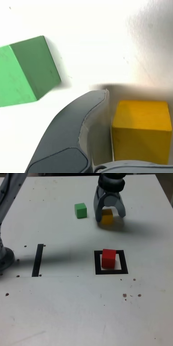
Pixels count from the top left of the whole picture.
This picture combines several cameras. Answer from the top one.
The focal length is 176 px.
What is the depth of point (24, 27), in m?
0.138
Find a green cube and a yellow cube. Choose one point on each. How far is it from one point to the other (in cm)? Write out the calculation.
Green cube: at (12, 72), depth ≈ 11.3 cm
Yellow cube: at (142, 131), depth ≈ 11.6 cm
Difference in the image plane ≈ 9.4 cm
Depth difference = 11.6 − 11.3 = 0.3 cm
Total distance = √(difference in the image plane² + depth difference²) = √(9.4² + 0.3²) = 9.4 cm
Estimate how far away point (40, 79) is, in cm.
12.7
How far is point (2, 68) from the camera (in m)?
0.113
